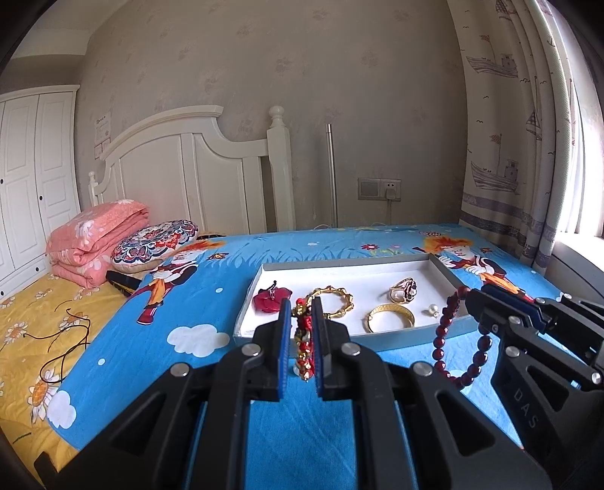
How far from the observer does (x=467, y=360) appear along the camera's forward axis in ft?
0.607

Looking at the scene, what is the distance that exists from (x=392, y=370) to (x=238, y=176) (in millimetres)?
982

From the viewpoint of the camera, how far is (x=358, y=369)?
66mm

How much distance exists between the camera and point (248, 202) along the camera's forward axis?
969 millimetres

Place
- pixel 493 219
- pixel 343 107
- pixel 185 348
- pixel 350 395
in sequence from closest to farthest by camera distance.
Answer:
pixel 350 395, pixel 185 348, pixel 493 219, pixel 343 107

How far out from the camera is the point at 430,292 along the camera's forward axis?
1.016 feet

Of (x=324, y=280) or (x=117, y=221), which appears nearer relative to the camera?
(x=324, y=280)

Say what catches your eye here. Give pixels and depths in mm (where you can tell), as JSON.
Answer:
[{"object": "gold bangle", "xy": [391, 319]}, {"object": "white tray", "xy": [261, 281], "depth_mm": 355}, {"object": "folded pink quilt", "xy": [96, 241]}, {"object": "black cord", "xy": [71, 348]}]

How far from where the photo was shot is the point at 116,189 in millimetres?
1124

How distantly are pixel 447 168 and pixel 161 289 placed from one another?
1.035 meters

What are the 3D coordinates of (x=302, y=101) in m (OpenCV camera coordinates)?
(0.006, -0.596, 0.815)

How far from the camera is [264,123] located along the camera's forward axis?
878mm

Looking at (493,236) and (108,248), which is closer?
(493,236)

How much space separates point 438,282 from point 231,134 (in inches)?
38.47

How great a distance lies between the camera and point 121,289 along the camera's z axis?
26.72 inches

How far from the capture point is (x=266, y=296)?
0.302 m

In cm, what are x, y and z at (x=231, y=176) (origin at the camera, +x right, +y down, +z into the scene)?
(-30.1, -31.1, 94.1)

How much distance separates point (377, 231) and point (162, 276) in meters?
0.521
